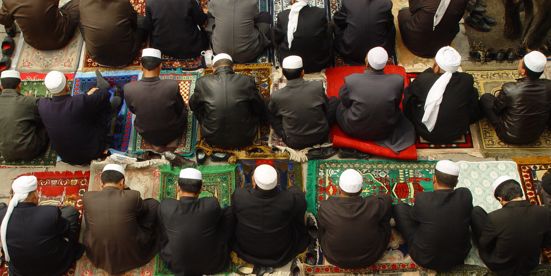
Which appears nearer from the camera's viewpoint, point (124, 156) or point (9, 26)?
point (124, 156)

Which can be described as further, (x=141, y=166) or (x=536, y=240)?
(x=141, y=166)

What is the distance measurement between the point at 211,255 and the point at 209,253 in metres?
0.04

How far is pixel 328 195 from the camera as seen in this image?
13.6 ft

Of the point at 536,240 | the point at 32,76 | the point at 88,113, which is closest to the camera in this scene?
the point at 536,240

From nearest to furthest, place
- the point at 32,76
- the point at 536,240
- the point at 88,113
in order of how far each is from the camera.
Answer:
the point at 536,240, the point at 88,113, the point at 32,76

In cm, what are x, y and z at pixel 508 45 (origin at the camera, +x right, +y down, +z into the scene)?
(274, -109, 514)

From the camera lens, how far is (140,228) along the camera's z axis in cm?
372

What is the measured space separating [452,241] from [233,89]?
7.43 feet

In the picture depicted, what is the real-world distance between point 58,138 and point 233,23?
205cm

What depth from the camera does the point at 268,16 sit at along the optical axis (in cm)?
502

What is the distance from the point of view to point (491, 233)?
11.7ft

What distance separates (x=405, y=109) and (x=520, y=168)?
1244 mm

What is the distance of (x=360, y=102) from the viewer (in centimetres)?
402

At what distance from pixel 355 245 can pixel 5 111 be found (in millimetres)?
3400

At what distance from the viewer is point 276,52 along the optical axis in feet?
16.1

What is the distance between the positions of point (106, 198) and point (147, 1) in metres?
2.20

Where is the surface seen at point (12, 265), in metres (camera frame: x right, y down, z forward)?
(-2.19, 1.06, 3.63)

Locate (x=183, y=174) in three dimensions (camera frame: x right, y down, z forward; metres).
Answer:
(-0.76, 0.30, 3.60)

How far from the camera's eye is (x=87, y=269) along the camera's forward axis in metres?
3.86

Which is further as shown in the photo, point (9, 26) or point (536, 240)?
point (9, 26)

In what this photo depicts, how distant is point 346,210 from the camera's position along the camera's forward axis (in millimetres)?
3475

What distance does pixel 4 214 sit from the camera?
3.58 meters
